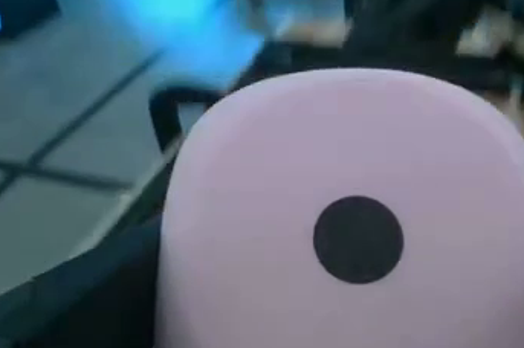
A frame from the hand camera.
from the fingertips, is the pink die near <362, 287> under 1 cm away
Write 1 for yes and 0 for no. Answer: 0
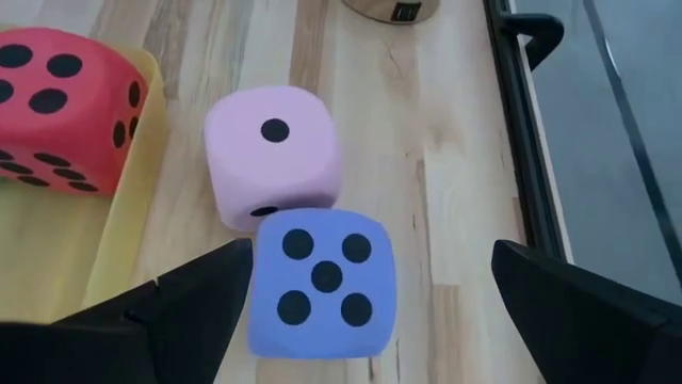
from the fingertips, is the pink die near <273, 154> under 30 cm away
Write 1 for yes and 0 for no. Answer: 1
